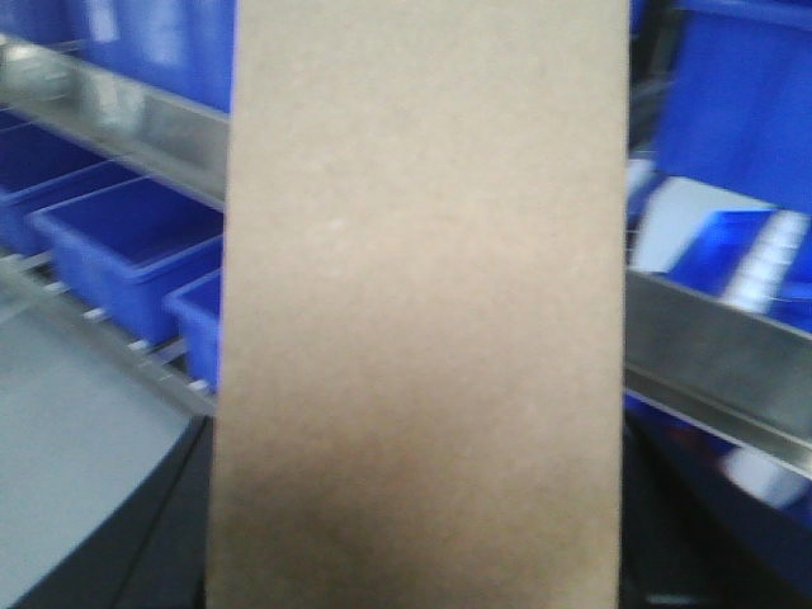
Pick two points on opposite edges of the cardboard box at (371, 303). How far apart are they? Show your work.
Physical span ≈ 5.3 cm
Edge pixels: (223, 301), (622, 308)
Span in the image = √((622 - 223)² + (308 - 301)²) = 399 px
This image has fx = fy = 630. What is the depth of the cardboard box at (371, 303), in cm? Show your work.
Distance = focal length × physical span / span in the image = 630 × 5.3 / 399 = 8.4 cm
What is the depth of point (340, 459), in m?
0.080
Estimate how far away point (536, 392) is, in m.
0.082
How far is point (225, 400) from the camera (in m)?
0.080
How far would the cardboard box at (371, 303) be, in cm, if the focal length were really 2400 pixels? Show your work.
Distance = focal length × physical span / span in the image = 2400 × 5.3 / 399 = 31.9 cm
